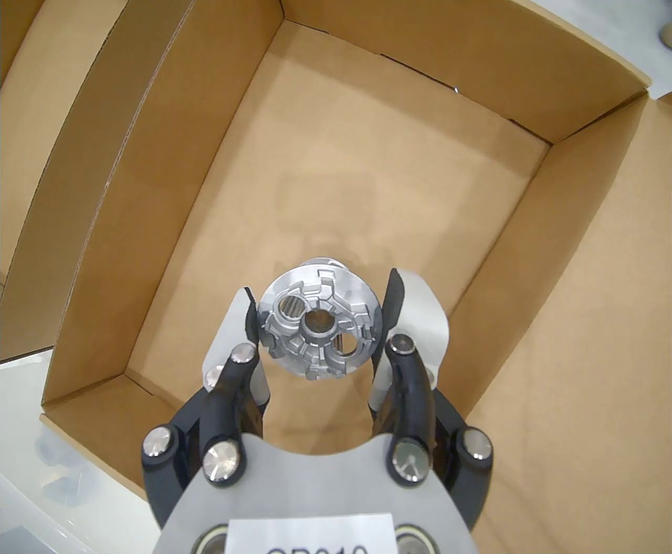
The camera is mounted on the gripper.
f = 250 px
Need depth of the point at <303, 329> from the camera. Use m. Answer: 0.112 meters.
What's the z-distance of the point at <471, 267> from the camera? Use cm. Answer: 17.0 centimeters.
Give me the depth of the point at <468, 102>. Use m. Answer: 0.163 meters.
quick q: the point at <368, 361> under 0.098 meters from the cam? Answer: No.
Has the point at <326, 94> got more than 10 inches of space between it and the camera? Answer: No.
